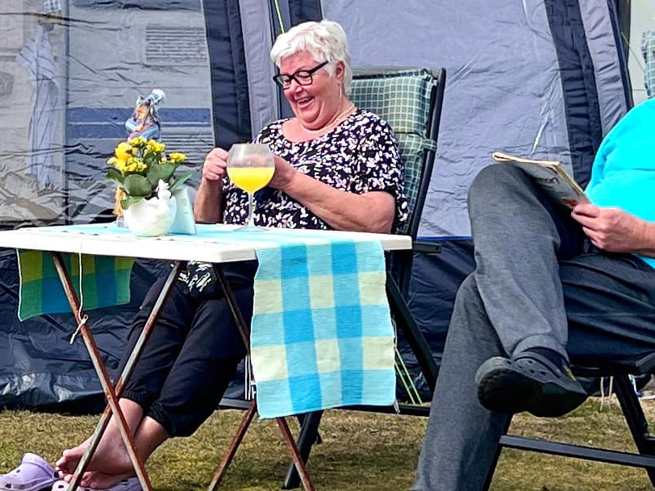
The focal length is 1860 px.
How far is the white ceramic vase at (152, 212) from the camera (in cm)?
380.5
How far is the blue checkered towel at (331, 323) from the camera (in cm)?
363.5
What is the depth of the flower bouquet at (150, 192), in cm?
383.6
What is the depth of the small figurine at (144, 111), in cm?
398.4
